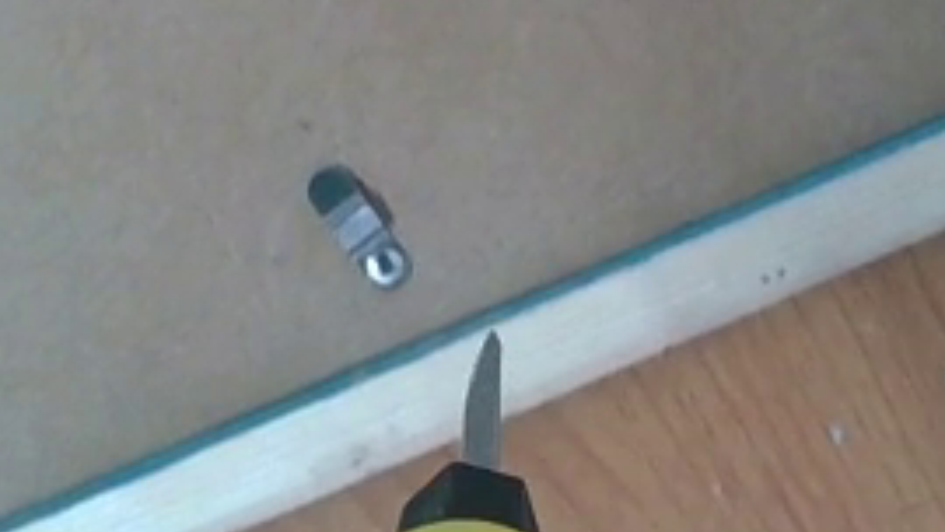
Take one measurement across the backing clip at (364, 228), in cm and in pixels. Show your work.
Actual size ≈ 2.3 cm
Opposite edges: (325, 170), (401, 284)
Size in the image = sqrt((401 - 325)^2 + (284 - 170)^2) = 137 px
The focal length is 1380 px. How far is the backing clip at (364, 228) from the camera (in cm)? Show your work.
Depth = focal length * actual size / size in the image = 1380 * 2.3 / 137 = 23.2 cm
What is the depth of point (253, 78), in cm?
22.7
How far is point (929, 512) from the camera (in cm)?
23.7
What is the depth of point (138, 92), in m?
0.227
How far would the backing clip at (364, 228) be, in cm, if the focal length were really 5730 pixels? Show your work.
Depth = focal length * actual size / size in the image = 5730 * 2.3 / 137 = 96.2 cm
